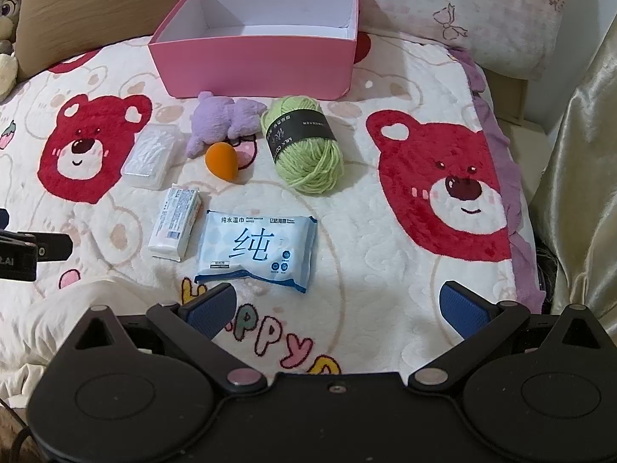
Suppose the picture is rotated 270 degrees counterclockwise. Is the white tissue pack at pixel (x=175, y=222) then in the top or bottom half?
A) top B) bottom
A
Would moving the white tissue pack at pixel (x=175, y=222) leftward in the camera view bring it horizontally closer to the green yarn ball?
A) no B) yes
A
